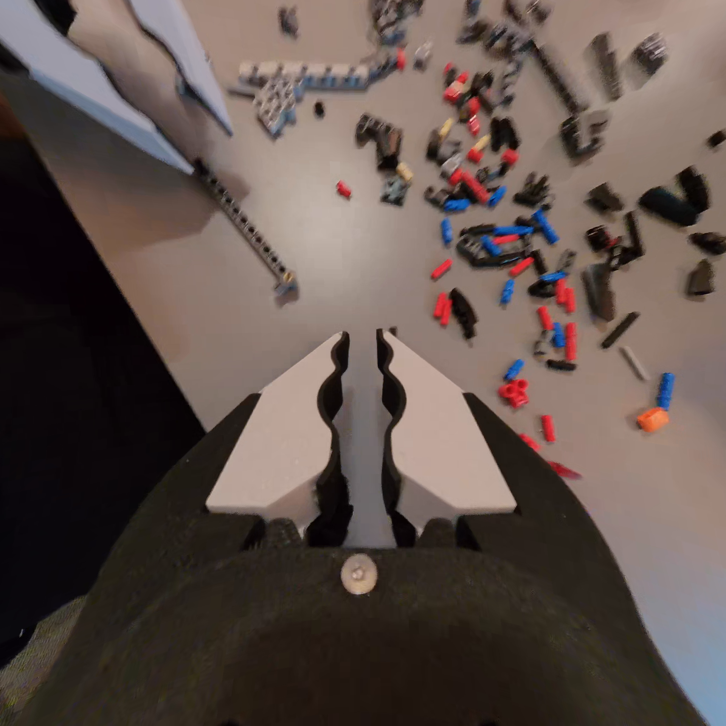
Question: please estimate depth for the spot at (x=299, y=353)
Roughly is fine. Write numbers in words.
Answer: Nineteen centimetres.

Question: What depth does the camera see the spot at (x=509, y=698) at? Roughly is fine. Write numbers in words.
Answer: Four centimetres.

Question: Who's farther from the camera here, the spot at (x=267, y=76) or the spot at (x=134, y=442)?
Answer: The spot at (x=134, y=442).

Question: what's the real distance the spot at (x=574, y=15) to the spot at (x=560, y=404)
Roughly is fine. Write numbers in words.
Answer: Twenty-nine centimetres.

Question: Estimate depth: the spot at (x=512, y=86). Roughly is fine. Write numbers in words.
Answer: Twenty-one centimetres.

Question: Can you tell me whether the spot at (x=574, y=15) or the spot at (x=560, y=404) is closer to the camera?
Answer: The spot at (x=560, y=404).

